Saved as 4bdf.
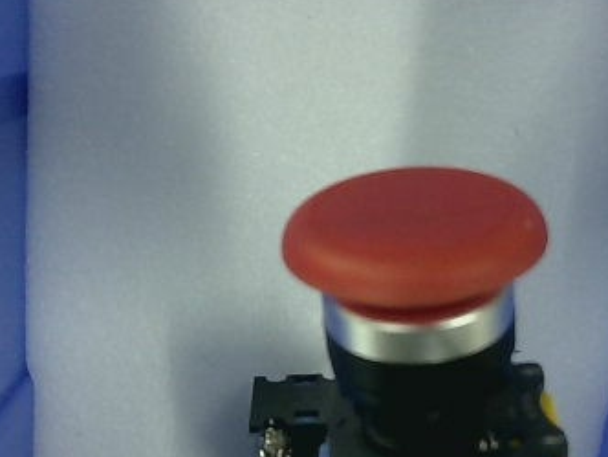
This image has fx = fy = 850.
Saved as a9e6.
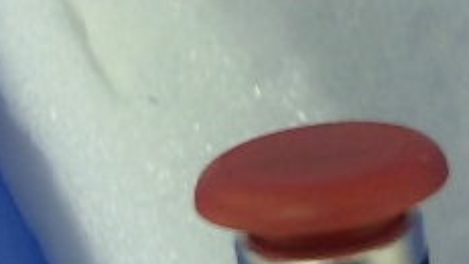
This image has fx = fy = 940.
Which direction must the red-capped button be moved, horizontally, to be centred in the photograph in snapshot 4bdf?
Left.

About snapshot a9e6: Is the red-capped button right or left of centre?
Right.

